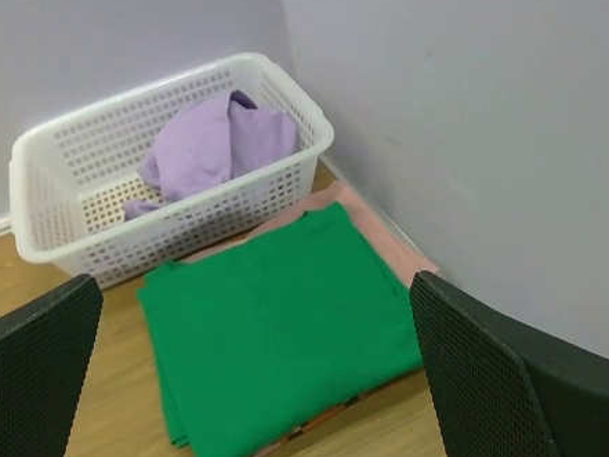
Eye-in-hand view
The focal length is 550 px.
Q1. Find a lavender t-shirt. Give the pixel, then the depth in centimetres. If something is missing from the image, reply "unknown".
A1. (207, 142), 65 cm

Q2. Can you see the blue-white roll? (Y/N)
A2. N

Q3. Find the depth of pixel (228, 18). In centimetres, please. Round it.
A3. approximately 70 cm

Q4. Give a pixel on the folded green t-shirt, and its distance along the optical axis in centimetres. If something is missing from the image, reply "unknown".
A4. (276, 336), 49 cm

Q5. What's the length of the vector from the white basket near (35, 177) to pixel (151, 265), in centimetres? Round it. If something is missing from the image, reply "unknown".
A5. approximately 18 cm

